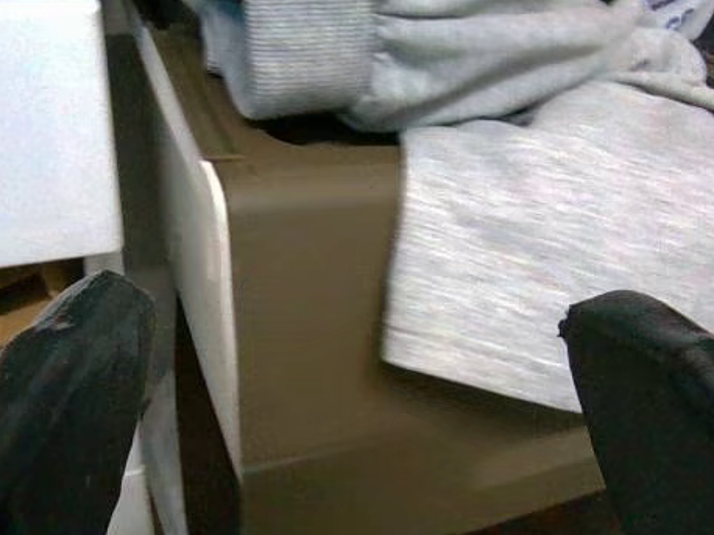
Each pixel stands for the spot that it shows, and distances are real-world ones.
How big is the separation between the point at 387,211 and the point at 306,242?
0.04 metres

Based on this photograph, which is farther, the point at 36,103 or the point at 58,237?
the point at 58,237

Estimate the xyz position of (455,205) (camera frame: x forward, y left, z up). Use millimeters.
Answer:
(252, -38, 24)

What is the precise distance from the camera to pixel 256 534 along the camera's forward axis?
0.29m

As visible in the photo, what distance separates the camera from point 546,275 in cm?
25.3

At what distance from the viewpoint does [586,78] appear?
298mm

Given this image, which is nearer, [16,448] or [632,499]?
[16,448]

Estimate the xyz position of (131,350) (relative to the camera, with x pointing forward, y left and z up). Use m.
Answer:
(0.088, 0.032, -0.012)

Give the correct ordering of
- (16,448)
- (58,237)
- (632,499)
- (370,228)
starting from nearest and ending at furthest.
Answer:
(16,448), (632,499), (370,228), (58,237)

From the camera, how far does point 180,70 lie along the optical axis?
293 mm

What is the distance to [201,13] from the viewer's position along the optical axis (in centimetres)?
29.5

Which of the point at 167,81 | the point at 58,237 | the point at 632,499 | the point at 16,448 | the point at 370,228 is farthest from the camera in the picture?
the point at 58,237

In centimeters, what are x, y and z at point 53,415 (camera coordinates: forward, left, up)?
(6.2, 3.1, -1.5)

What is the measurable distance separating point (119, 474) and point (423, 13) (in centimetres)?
20.3

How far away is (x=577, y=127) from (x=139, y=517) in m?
0.64

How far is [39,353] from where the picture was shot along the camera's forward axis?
6.8cm

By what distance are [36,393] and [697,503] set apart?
0.07 m

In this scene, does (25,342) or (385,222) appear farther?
(385,222)

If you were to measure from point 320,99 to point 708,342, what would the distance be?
0.19 metres

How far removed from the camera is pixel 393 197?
0.808ft

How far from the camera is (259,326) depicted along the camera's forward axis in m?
0.24

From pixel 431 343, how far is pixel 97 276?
0.550 feet

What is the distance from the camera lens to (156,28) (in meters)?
0.32
